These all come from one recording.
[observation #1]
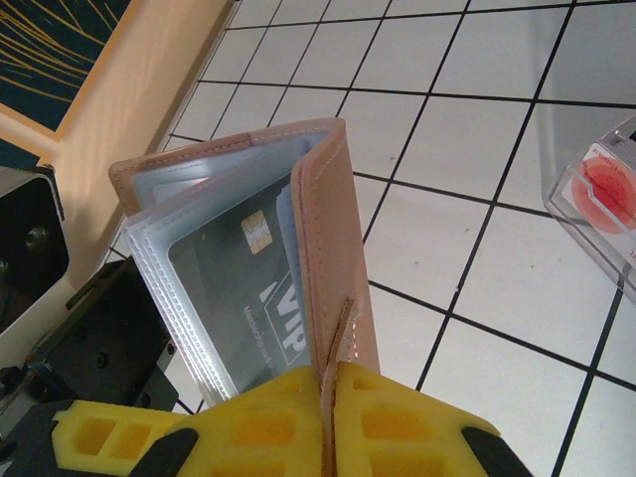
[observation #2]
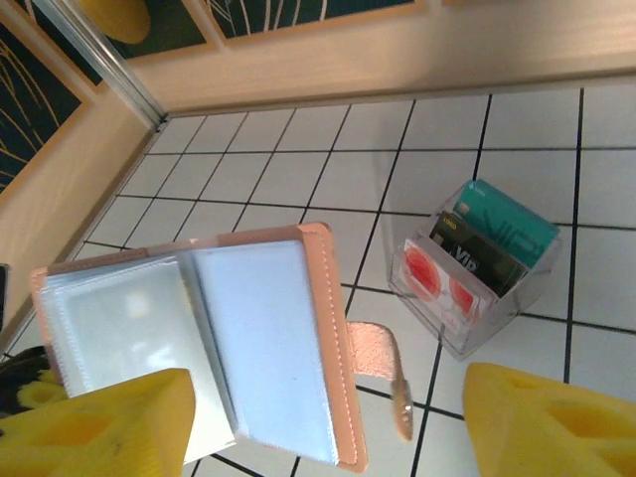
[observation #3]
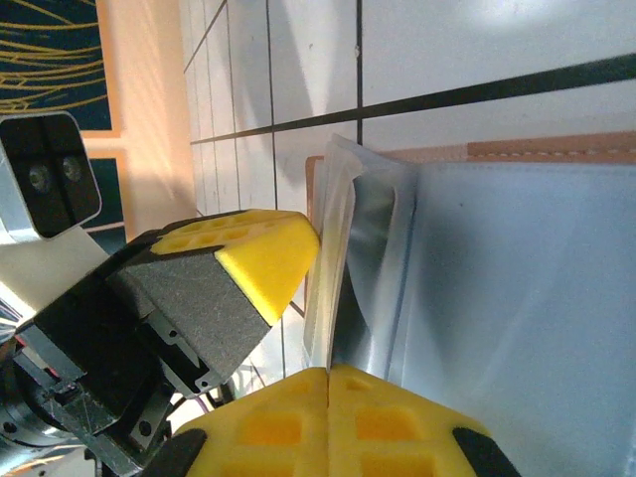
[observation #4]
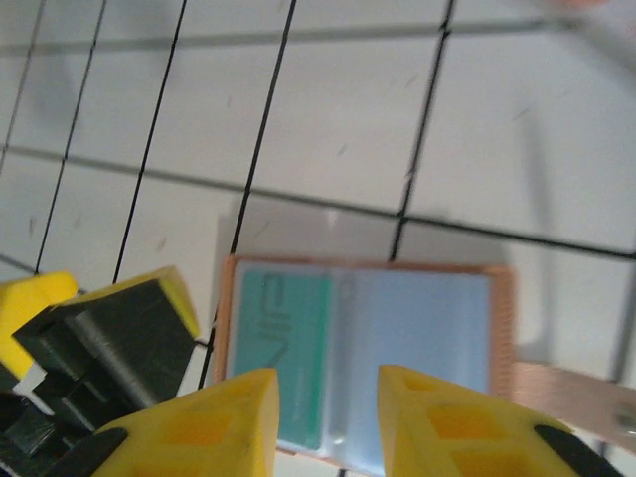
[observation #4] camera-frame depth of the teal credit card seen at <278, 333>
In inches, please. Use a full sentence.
The teal credit card seen at <278, 333> is at a depth of 8.3 in.
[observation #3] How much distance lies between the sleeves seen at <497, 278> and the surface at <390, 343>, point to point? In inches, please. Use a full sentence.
distance from the sleeves seen at <497, 278> to the surface at <390, 343> is roughly 1.7 in
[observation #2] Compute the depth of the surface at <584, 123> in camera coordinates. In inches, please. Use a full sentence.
The depth of the surface at <584, 123> is 16.9 in.
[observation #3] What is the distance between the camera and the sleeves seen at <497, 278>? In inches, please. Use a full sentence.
The sleeves seen at <497, 278> have a depth from the camera of 3.6 in.
